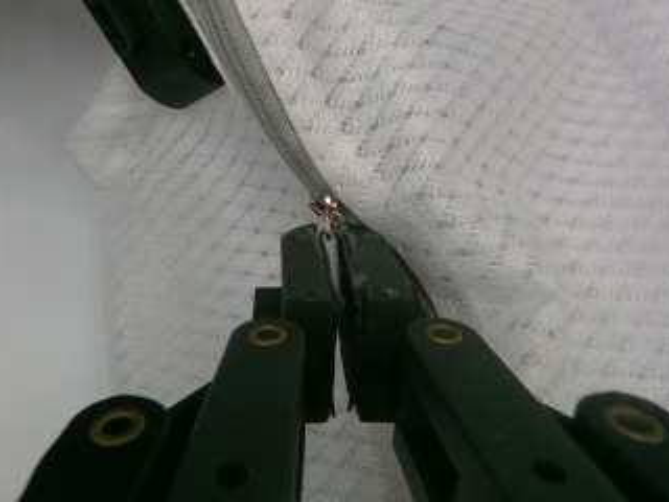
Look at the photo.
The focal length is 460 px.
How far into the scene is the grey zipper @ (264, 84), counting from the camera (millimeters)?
94mm

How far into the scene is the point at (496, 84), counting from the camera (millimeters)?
137mm

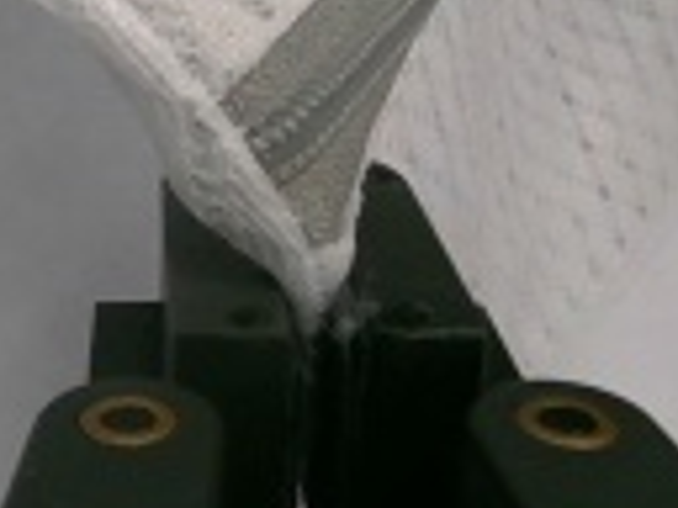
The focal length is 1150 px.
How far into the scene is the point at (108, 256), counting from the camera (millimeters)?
128mm

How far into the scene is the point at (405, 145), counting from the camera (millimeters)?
161mm

